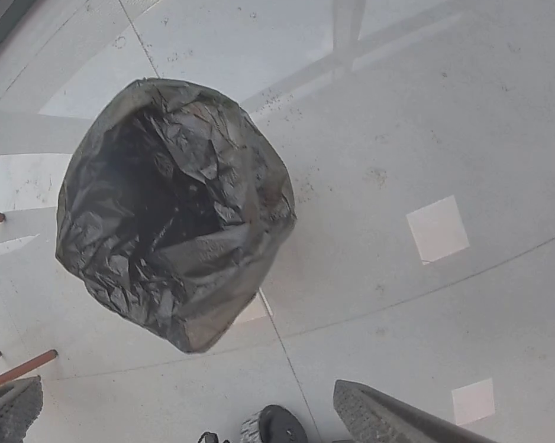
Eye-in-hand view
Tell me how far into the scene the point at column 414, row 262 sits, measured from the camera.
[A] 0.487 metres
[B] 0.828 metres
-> A
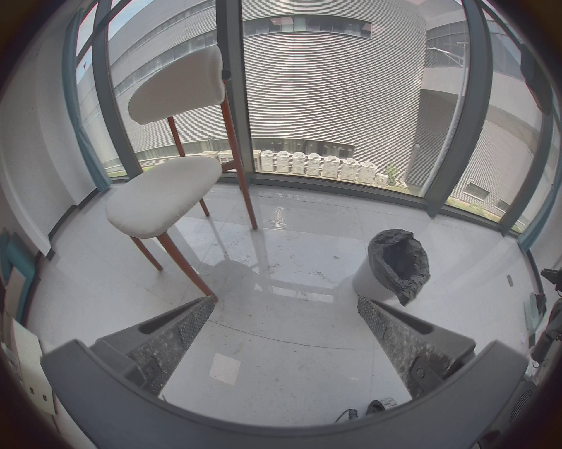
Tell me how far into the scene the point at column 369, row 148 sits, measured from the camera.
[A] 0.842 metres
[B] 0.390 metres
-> A
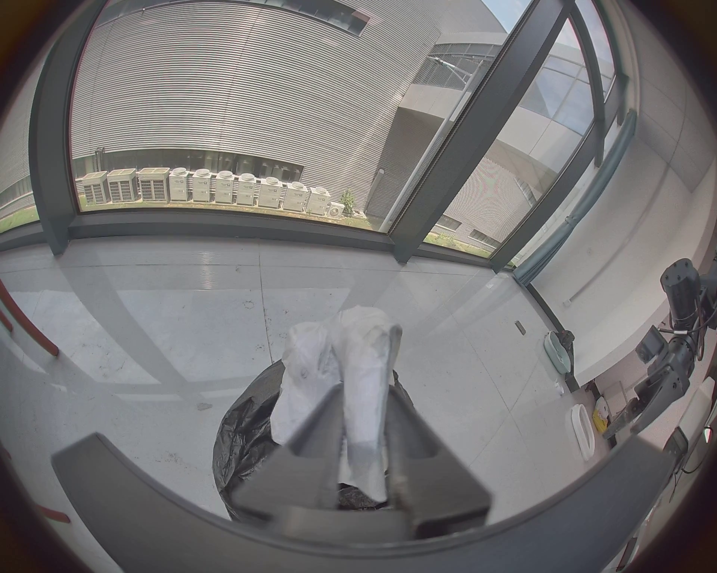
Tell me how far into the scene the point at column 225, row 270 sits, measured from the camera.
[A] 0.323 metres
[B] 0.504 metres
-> B
